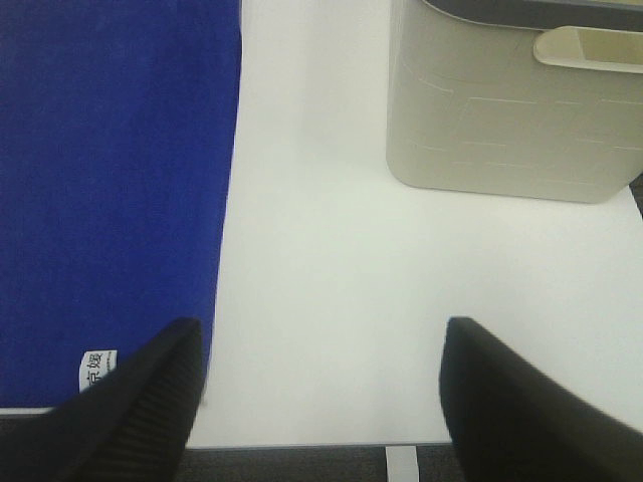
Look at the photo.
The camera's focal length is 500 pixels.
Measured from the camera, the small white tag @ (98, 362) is thirty-seven centimetres away.
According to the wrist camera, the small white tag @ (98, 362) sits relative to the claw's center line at fifteen centimetres down.
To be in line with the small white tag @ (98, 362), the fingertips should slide sixteen centimetres to the left.
